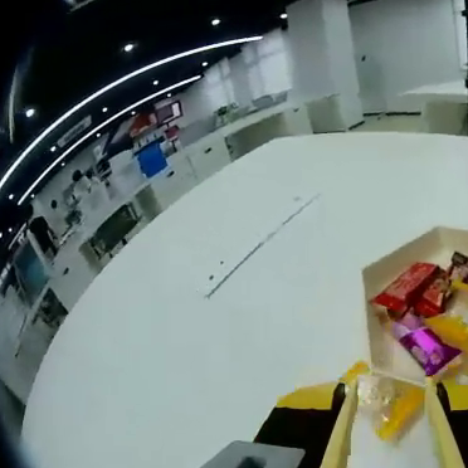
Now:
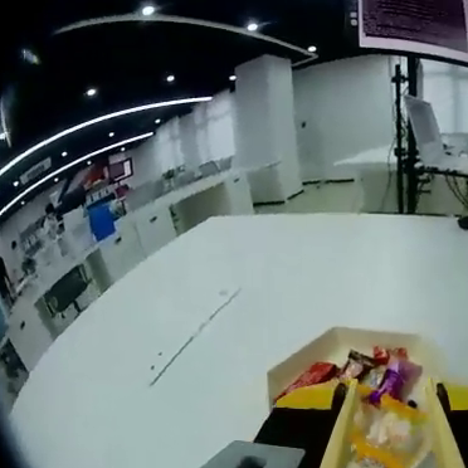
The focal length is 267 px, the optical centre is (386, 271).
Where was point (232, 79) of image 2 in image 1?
[283, 18]
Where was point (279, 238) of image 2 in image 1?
[356, 151]
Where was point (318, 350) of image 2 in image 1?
[419, 250]
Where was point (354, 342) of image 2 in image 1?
[458, 244]
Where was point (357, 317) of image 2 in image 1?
[454, 224]
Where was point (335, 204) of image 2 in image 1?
hidden
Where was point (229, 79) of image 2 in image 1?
[280, 18]
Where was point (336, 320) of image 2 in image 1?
[435, 221]
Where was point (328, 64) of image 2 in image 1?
[387, 1]
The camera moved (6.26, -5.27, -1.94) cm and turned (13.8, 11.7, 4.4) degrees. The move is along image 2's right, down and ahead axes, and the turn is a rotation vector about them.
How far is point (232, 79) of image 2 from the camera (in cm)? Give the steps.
Same point in image 1: (283, 18)
Lens distortion: too large to triangulate
Depth ≈ 355.4 cm
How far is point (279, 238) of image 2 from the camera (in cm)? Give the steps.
Same point in image 1: (356, 151)
Lens distortion: too large to triangulate
Depth ≈ 72.2 cm
